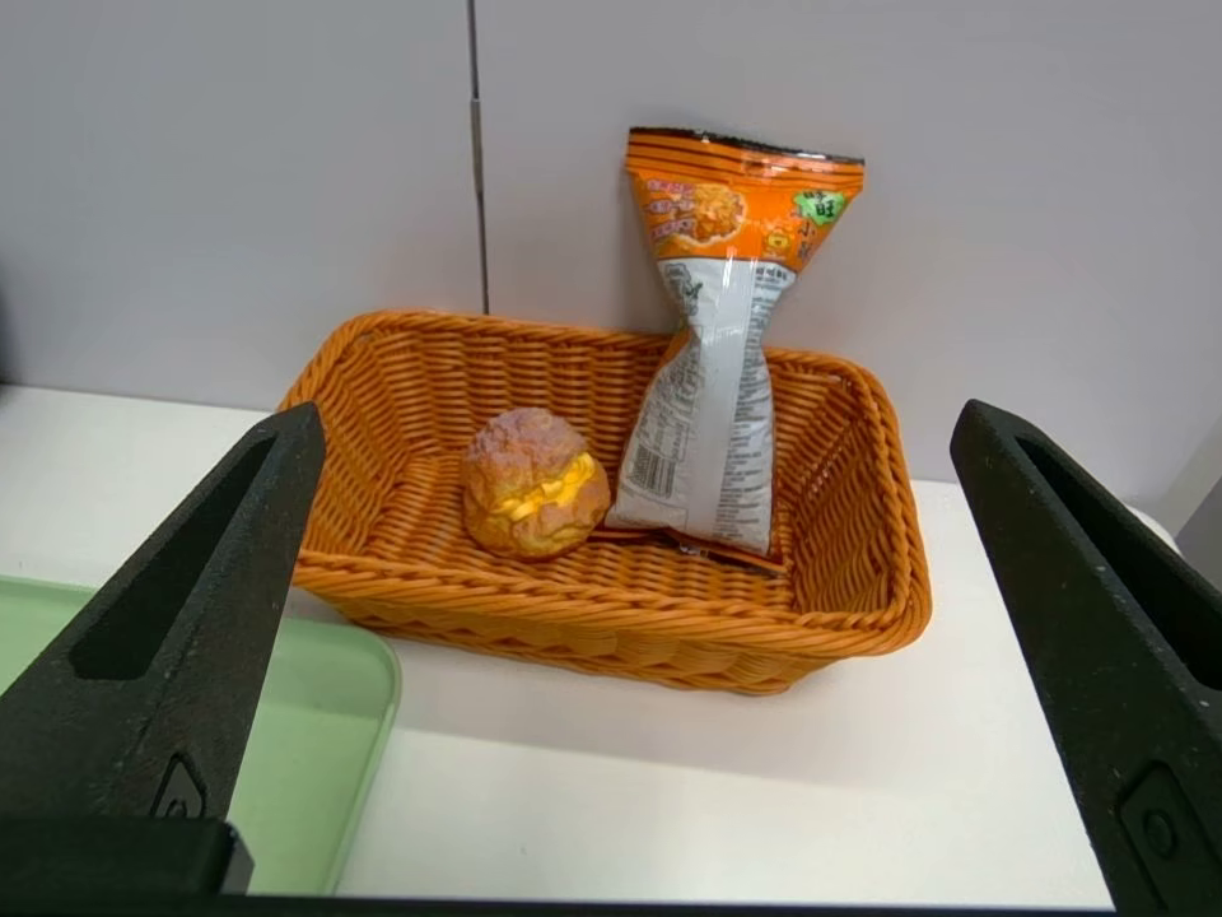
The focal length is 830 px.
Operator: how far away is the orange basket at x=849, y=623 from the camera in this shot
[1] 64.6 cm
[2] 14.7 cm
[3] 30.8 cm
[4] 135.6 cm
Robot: [3] 30.8 cm
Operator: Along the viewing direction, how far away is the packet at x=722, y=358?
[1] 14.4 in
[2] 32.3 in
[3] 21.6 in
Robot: [1] 14.4 in
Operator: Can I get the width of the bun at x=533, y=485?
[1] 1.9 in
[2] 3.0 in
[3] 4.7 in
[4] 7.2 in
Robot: [2] 3.0 in
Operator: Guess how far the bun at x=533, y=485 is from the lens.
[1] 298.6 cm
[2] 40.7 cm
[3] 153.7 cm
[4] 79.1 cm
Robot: [2] 40.7 cm
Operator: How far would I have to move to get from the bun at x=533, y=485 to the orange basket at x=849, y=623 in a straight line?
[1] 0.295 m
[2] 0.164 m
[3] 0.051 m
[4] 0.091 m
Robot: [2] 0.164 m
